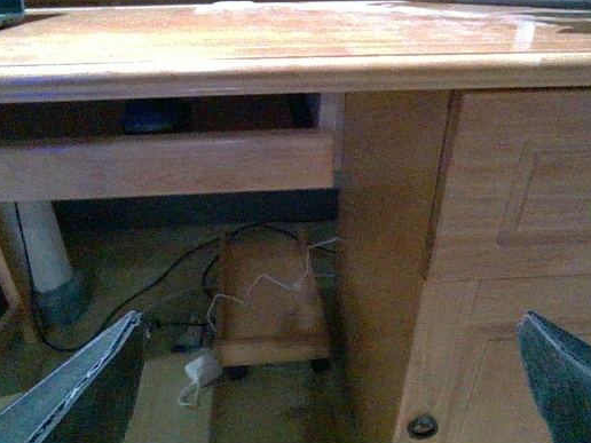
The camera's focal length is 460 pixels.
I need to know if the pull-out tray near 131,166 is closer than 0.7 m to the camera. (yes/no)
yes
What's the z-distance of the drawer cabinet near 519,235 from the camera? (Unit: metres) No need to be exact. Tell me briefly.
Roughly 0.44 m from the viewpoint.
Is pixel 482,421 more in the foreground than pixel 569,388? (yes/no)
no
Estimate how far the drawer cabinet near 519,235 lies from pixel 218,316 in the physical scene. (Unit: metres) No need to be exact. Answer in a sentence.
It's about 0.78 m.
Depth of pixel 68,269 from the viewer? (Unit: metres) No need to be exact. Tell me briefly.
Around 1.13 m.
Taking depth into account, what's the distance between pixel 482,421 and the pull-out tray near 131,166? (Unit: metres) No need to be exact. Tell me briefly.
Looks like 0.54 m.
